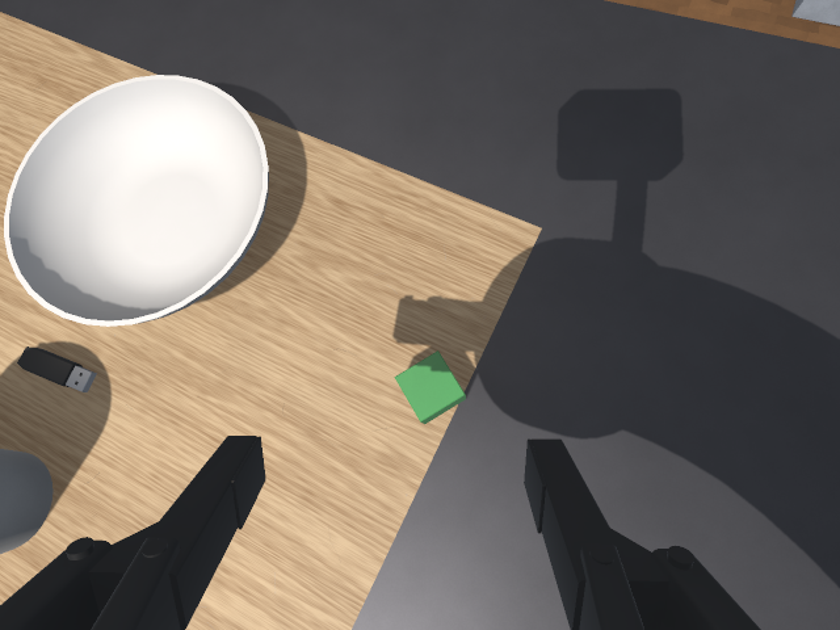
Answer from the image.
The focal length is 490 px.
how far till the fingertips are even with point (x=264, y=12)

27.7 cm.

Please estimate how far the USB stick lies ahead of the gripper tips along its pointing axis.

13.5 cm.

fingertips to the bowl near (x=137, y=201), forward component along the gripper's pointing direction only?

19.7 cm.

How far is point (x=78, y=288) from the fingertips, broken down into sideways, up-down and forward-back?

Left by 19.4 cm; up by 0.8 cm; forward by 15.1 cm.

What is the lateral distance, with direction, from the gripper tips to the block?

Right by 1.1 cm.

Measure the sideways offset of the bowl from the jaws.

Left by 17.7 cm.

